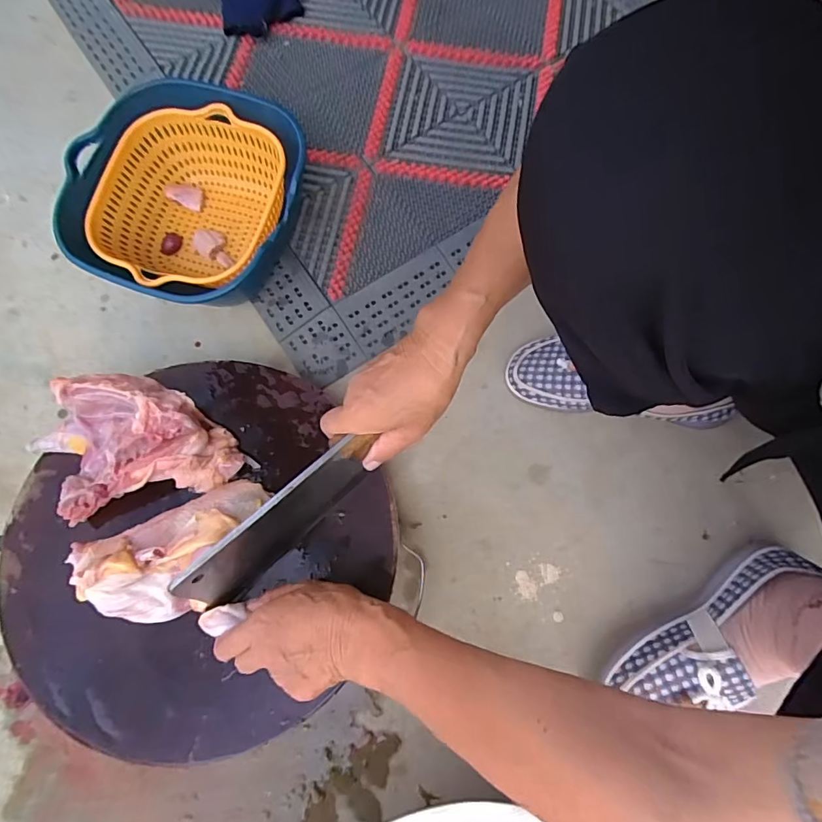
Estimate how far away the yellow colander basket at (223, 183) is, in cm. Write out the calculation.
Edge pixels: (89, 201), (285, 201)
Actual size ~ 22.5 cm
Size in pixels = 285 - 89 = 196 px
Focal length ~ 490 px
Distance from the camera = focal length * actual size / size in pixels = 490 * 22.5 / 196 = 56.2 cm
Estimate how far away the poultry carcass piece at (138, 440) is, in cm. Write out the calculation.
Edge pixels: (32, 449), (239, 449)
Actual size ~ 19.7 cm
Size in pixels = 239 - 32 = 207 px
Distance from the camera = focal length * actual size / size in pixels = 490 * 19.7 / 207 = 46.6 cm
